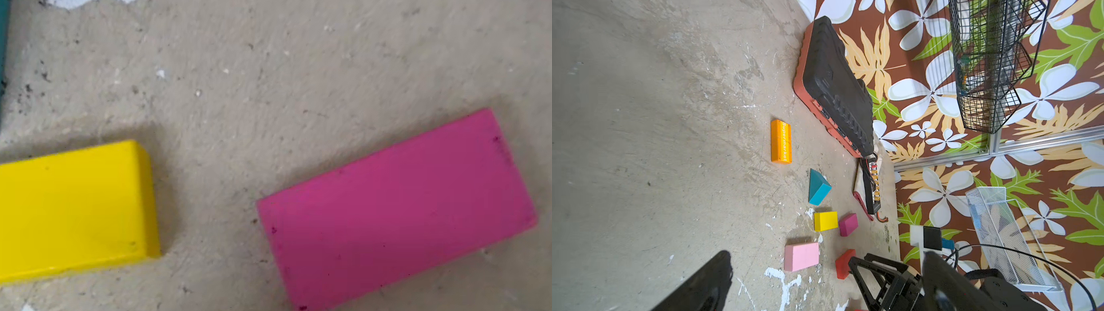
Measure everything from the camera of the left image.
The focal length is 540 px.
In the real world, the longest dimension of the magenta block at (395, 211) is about 6.0 centimeters.
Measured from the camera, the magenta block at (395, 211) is 12.8 centimeters away.
